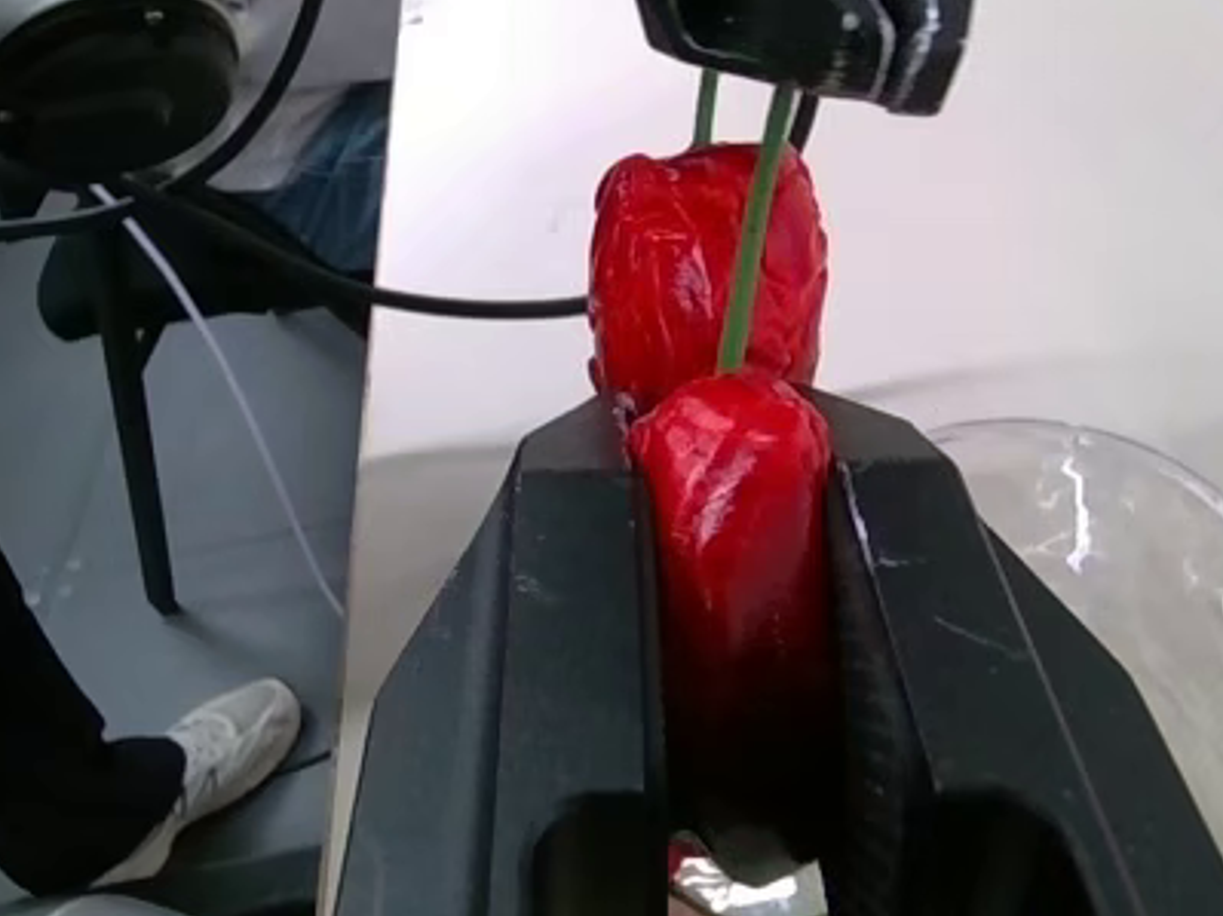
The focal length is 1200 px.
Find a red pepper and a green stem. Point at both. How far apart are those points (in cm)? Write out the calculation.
Red pepper: at (734, 451), depth ≈ 7.3 cm
Green stem: at (734, 344), depth ≈ 8.7 cm
Gap in the image plane ≈ 0.7 cm
Depth gap = 8.7 - 7.3 = 1.4 cm
Total distance = sqrt(gap in the image plane^2 + depth gap^2) = sqrt(0.7^2 + 1.4^2) = 1.6 cm
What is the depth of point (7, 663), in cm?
87.3
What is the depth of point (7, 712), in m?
0.882
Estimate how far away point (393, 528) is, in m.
0.343
